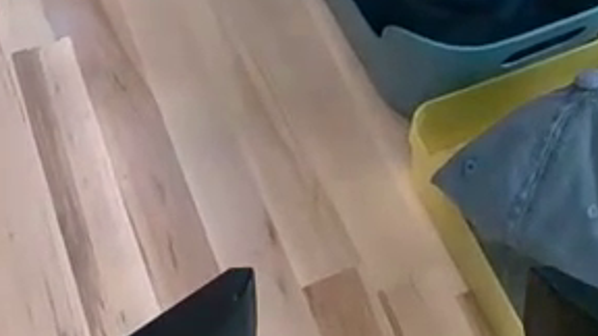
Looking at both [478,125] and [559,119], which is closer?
[559,119]

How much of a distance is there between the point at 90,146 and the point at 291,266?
0.548 feet

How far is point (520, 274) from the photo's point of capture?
353mm

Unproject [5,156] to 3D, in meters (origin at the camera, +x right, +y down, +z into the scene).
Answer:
(-0.203, -0.008, 0.477)

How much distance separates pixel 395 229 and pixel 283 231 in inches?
2.98

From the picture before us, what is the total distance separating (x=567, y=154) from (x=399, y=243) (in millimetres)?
149

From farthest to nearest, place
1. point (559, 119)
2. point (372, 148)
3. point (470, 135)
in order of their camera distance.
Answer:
point (372, 148)
point (470, 135)
point (559, 119)

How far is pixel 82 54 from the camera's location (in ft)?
1.686

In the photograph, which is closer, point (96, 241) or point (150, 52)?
point (96, 241)

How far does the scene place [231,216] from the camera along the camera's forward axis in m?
0.457

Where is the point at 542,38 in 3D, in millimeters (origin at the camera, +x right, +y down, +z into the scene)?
(145, -77, 392)

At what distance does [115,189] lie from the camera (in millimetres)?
466

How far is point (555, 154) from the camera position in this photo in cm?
33.0

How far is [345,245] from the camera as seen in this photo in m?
0.448

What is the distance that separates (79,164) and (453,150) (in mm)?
255

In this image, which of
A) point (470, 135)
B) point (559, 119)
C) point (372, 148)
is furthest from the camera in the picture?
point (372, 148)

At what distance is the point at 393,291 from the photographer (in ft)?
1.426

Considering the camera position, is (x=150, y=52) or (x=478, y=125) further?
(x=150, y=52)

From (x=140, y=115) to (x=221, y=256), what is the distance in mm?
124

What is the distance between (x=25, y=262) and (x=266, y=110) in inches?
7.52

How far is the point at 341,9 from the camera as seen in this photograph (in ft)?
1.578

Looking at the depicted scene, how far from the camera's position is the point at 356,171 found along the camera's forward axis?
47.2 cm

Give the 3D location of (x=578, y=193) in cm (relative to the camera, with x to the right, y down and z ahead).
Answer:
(13.8, 1.3, 32.5)
